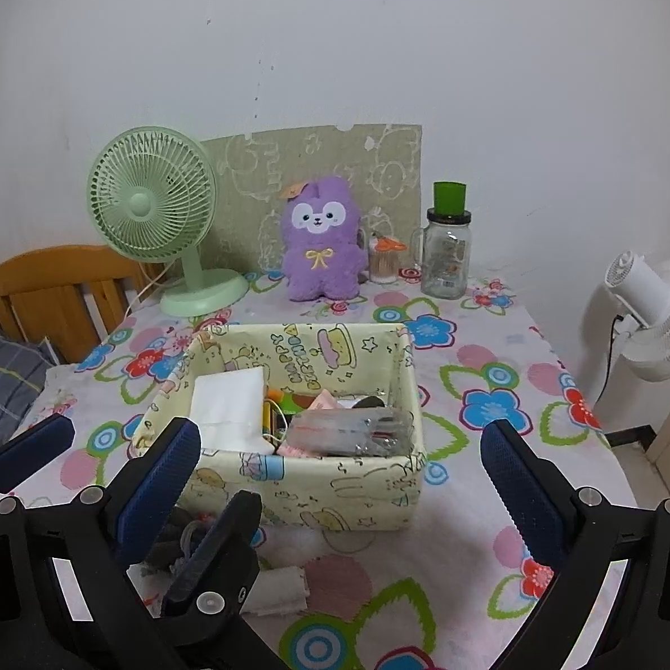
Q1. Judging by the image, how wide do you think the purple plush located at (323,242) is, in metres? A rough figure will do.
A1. Roughly 0.13 m.

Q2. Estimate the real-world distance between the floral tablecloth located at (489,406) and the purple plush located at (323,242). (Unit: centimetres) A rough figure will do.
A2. Close to 35 cm.

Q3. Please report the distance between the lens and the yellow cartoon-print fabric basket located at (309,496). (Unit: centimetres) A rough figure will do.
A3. 20 cm from the camera.

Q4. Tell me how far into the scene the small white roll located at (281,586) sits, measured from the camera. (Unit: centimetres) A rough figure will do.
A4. 18 cm, roughly.

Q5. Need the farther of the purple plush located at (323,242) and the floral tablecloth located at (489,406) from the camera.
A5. It's the purple plush.

